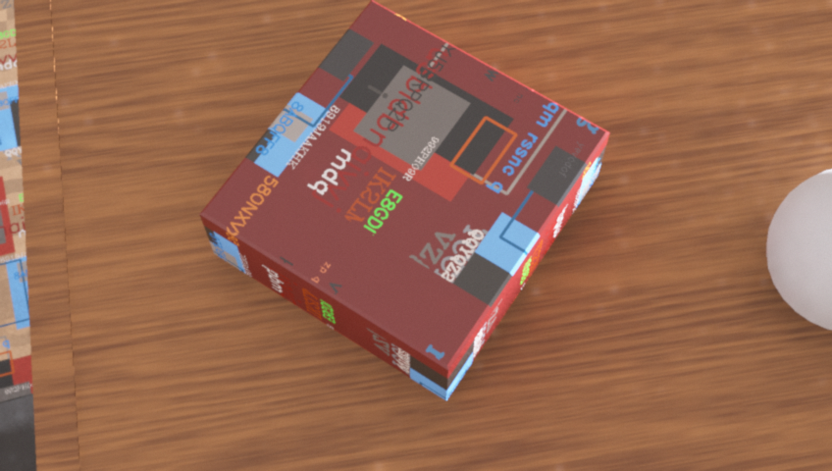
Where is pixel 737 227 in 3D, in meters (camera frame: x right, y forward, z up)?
(0.089, 0.355, 0.002)

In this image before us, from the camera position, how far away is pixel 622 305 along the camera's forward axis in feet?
1.133

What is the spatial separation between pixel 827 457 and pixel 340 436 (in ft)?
0.412

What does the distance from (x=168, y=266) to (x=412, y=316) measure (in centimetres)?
7.7

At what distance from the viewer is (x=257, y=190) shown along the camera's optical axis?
0.329 metres

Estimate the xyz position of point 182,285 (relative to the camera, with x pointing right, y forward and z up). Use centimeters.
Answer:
(-6.4, 34.8, -1.4)

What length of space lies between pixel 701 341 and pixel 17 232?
5.388 ft

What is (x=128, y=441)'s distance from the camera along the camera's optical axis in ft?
1.084

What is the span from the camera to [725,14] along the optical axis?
383 millimetres

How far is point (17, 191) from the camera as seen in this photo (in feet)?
6.145

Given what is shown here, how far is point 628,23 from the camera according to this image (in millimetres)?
382

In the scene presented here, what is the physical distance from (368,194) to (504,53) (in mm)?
76

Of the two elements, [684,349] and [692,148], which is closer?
[684,349]

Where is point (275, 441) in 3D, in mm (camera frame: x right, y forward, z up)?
(-37, 330, -53)

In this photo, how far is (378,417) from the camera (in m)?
0.333

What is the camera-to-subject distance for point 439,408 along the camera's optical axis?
1.095ft

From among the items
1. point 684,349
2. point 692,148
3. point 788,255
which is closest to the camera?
point 788,255

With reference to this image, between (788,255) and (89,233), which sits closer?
(788,255)

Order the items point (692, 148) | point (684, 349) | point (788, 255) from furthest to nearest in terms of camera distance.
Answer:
point (692, 148) > point (684, 349) > point (788, 255)

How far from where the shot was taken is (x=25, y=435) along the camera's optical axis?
81.8 cm

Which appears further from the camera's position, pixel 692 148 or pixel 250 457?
pixel 692 148

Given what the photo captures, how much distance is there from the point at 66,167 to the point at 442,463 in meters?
0.136

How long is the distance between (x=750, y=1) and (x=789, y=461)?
141 mm
